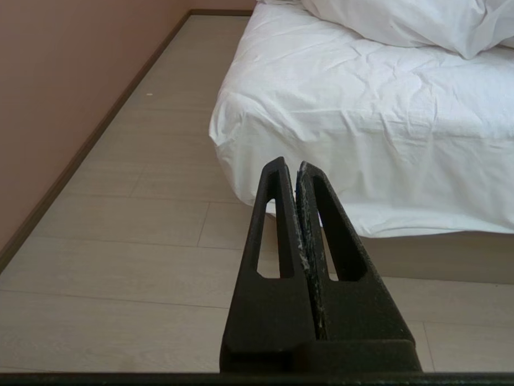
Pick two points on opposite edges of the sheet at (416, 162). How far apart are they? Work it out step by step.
True size ≈ 39.7 cm
Edge pixels: (410, 234), (428, 47)
Apparent size = √((428 - 410)² + (234 - 47)²) = 188 px
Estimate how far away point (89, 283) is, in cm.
101.3
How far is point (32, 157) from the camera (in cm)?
115.5
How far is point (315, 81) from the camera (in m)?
0.679
